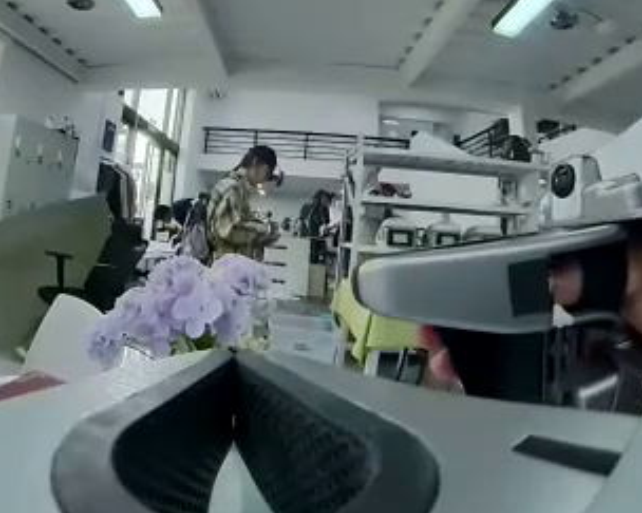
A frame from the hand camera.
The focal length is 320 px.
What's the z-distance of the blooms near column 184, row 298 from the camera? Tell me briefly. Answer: Measured from the camera, the blooms near column 184, row 298 is 22.7 cm away.
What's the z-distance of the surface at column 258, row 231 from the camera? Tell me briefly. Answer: Measured from the camera, the surface at column 258, row 231 is 162.2 cm away.
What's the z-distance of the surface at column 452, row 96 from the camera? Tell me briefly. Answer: Measured from the camera, the surface at column 452, row 96 is 318.5 cm away.
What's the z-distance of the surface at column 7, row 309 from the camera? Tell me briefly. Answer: Measured from the camera, the surface at column 7, row 309 is 147.9 cm away.
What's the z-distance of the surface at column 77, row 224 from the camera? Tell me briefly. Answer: Measured from the camera, the surface at column 77, row 224 is 237.4 cm away.
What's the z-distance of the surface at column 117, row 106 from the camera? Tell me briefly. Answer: Measured from the camera, the surface at column 117, row 106 is 350.6 cm away.
